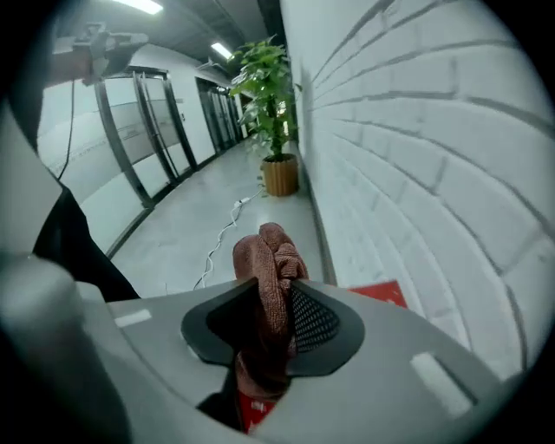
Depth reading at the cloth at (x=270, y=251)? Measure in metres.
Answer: Approx. 0.109 metres.
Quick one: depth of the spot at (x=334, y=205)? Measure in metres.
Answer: Approx. 0.581 metres.
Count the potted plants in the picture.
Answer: There is one potted plant.
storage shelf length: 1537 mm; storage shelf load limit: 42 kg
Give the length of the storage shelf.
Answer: The storage shelf is 1537 mm long.
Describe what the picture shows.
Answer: A gripper holds a brownish-red cloth above a pale surface beside a white brick wall, with a potted plant and a white cable on the floor of a corridor with glass doors behind it.
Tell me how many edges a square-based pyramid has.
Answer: A square-based pyramid has eight edges.
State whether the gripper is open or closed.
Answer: The gripper is closed on a brownish-red cloth.
